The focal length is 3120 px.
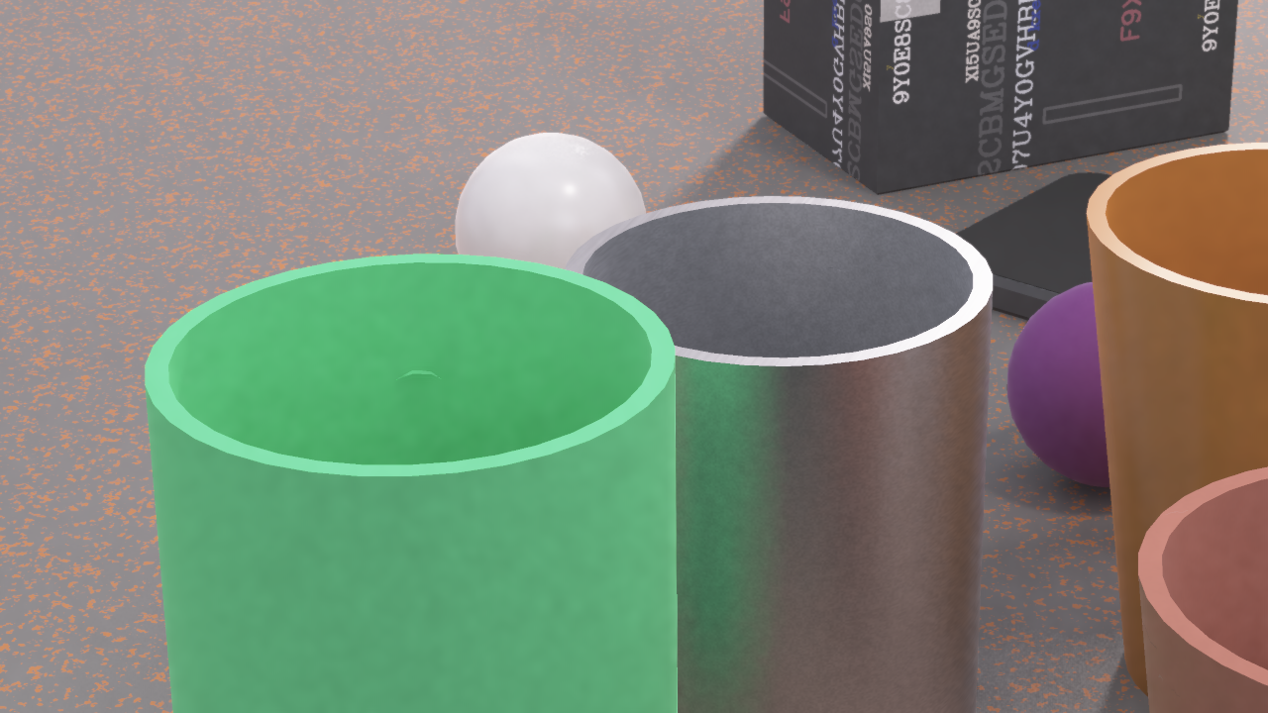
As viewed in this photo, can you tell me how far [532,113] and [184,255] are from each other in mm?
118

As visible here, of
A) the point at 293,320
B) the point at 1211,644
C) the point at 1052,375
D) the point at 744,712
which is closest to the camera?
the point at 1211,644

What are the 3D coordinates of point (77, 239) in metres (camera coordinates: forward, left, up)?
(0.714, 0.127, 0.027)

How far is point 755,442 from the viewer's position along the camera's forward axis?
465 mm

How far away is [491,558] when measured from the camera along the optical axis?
1.237 ft

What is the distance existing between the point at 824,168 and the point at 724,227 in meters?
0.23

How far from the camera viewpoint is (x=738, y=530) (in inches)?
18.57

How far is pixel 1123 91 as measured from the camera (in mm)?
749

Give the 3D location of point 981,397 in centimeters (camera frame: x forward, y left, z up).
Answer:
(48.5, -5.4, -0.6)

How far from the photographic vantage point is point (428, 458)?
44.1 cm

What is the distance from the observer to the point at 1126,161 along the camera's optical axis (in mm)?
750

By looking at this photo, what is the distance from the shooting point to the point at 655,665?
0.40m

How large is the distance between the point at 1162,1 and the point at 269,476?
41.9 centimetres

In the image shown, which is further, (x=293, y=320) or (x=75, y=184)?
(x=75, y=184)

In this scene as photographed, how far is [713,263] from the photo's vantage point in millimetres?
521

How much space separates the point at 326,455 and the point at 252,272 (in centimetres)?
26.3

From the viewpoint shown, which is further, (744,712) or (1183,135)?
(1183,135)

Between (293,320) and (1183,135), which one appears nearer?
(293,320)

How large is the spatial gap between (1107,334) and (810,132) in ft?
0.87

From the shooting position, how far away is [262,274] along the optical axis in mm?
694

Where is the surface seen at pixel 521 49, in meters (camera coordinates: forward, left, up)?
(0.831, 0.030, 0.082)

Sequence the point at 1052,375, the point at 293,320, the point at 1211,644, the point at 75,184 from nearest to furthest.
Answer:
the point at 1211,644 < the point at 293,320 < the point at 1052,375 < the point at 75,184

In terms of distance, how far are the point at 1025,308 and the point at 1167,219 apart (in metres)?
0.14
